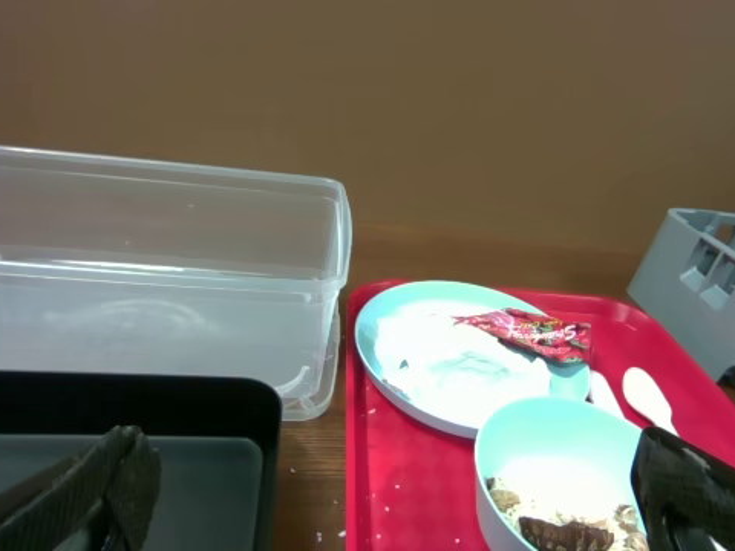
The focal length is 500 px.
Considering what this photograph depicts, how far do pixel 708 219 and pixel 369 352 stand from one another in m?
0.414

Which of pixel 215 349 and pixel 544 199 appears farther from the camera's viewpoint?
pixel 544 199

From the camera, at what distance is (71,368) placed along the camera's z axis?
12.92 inches

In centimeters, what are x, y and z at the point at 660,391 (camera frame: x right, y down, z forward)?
(24.1, 9.5, 39.2)

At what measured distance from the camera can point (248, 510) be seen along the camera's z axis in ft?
0.880

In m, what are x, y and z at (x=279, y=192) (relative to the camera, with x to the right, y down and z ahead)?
(-0.074, -0.071, 0.429)

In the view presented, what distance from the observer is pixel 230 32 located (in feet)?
1.699

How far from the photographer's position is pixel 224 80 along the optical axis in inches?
21.26

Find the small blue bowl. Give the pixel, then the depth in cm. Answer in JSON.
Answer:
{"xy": [564, 444], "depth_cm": 30.0}

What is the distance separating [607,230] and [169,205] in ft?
1.774

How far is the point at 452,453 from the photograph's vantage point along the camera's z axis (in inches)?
12.41

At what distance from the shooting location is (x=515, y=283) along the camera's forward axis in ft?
1.736

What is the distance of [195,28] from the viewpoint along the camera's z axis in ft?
1.686

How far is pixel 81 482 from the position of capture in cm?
7.6

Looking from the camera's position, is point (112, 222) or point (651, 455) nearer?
point (651, 455)

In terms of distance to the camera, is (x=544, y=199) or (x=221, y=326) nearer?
(x=221, y=326)

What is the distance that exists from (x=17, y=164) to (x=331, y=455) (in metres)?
0.342
